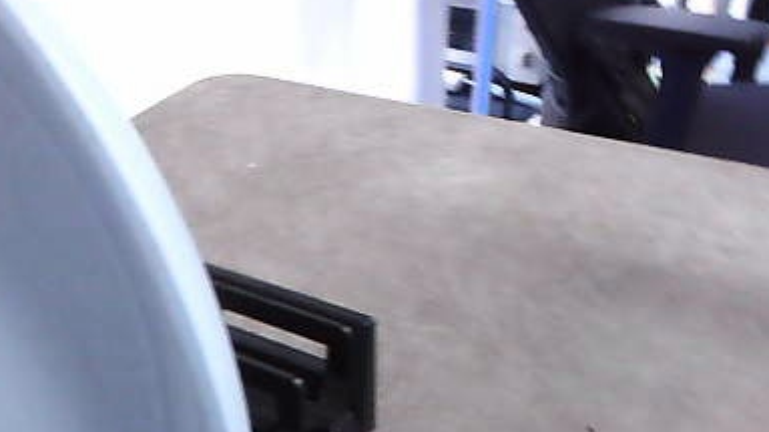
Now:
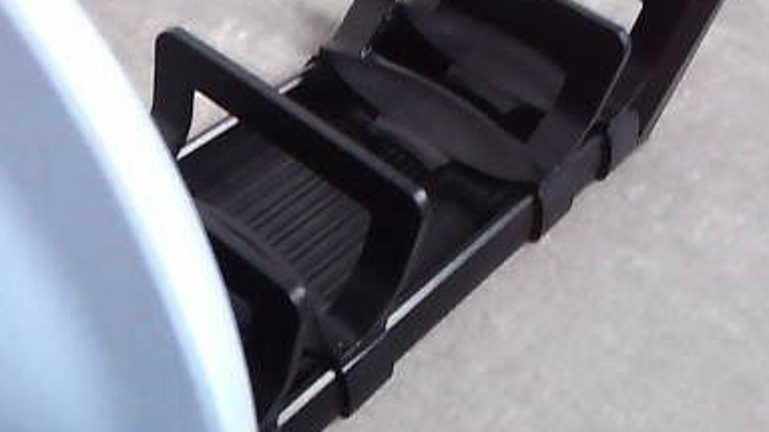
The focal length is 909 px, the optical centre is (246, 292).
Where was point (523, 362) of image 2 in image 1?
out of view
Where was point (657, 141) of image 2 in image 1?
[381, 426]
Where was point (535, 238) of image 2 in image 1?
out of view
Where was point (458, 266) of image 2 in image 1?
out of view
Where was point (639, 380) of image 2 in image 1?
out of view
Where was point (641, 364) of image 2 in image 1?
out of view
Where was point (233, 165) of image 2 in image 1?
out of view
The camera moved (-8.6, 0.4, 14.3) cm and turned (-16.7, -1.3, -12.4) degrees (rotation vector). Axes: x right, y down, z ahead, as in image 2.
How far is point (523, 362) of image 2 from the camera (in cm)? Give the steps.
Same point in image 1: out of view, so can't triangulate
Depth: about 31.0 cm
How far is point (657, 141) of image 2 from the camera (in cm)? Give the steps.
Same point in image 1: (381, 426)
Lens distortion: small
Corrected for the turn = (381, 426) rotated by (16.7, 1.3, 12.4) degrees = (398, 189)
Disparity in x = 398 - 657 = -259 px
Pixels from centre = 398 - 246 = 152 px
Depth = (focal length * move right - pixels from centre * move ahead) / disparity = (909 * (-8.6) - 152 * 14.3) / (-259) = (-7817.4 - 2173.6) / (-259) = -9991 / (-259) = 38.6 cm
